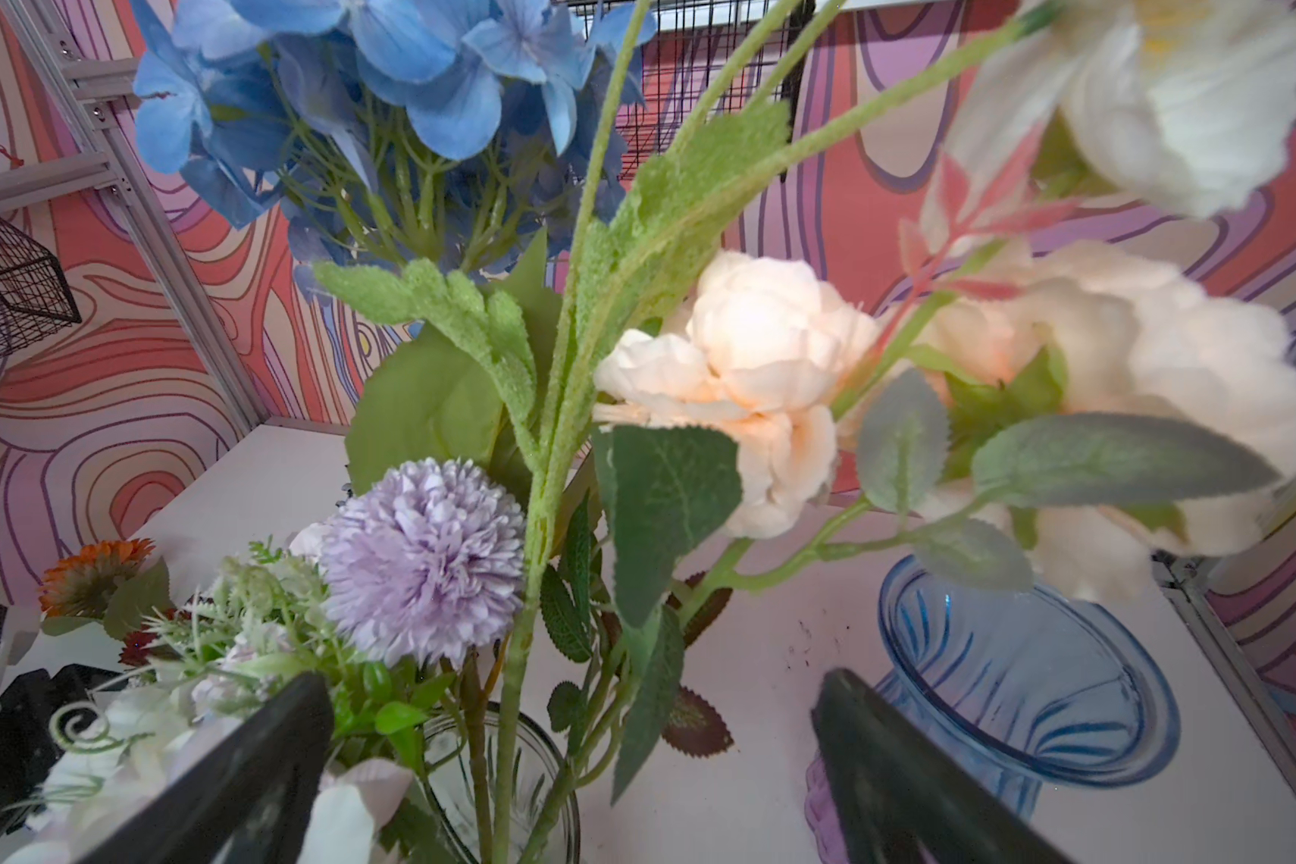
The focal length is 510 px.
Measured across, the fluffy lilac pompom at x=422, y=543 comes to 56 millimetres.
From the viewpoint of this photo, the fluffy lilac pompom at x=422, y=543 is 144 millimetres away.
